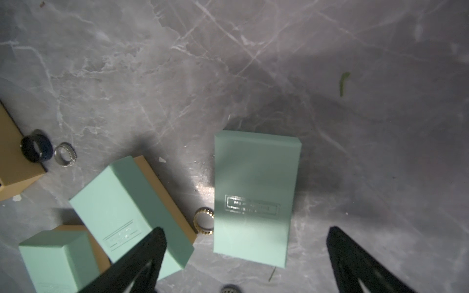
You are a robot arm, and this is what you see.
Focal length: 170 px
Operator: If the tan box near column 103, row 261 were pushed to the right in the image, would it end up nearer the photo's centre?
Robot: Yes
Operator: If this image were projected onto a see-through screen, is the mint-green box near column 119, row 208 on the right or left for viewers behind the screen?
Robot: Right
